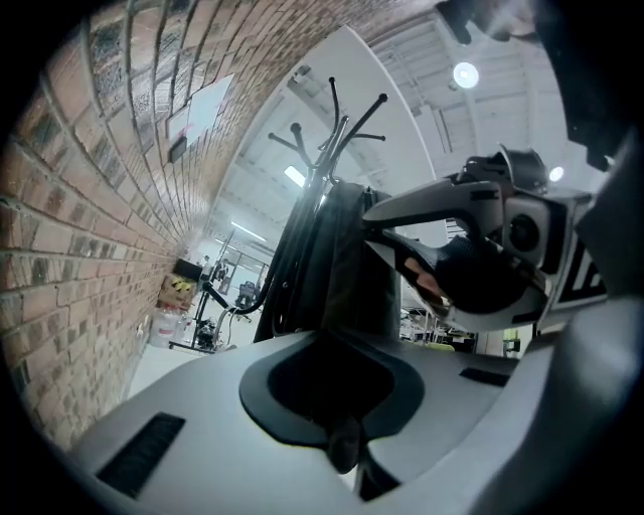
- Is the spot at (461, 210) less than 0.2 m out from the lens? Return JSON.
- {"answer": true}
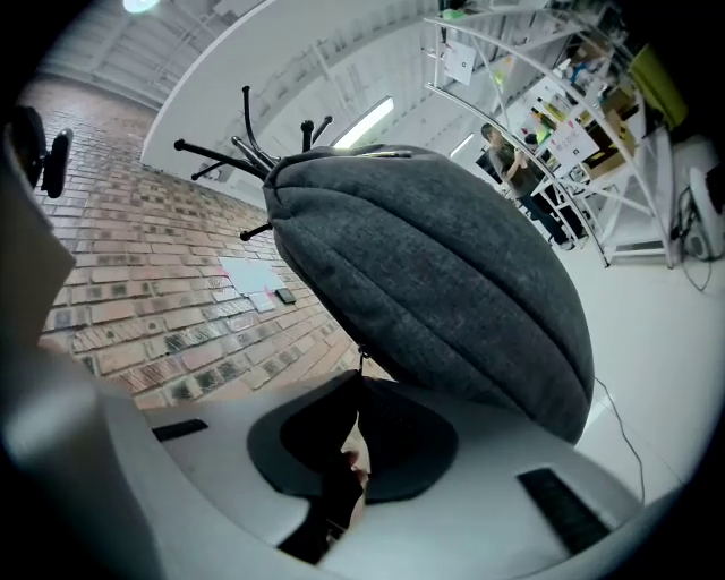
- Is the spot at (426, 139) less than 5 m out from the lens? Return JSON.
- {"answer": true}
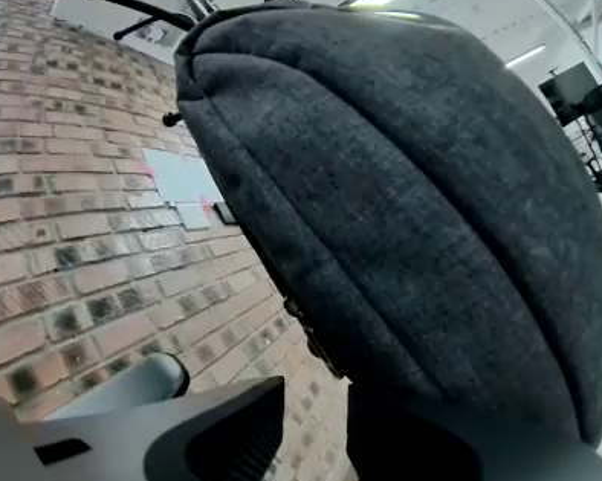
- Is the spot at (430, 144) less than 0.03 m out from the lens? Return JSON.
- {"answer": false}
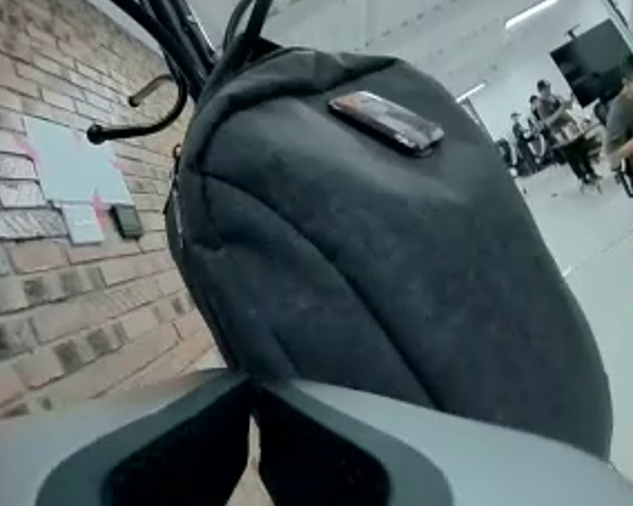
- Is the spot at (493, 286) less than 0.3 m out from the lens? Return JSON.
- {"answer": true}
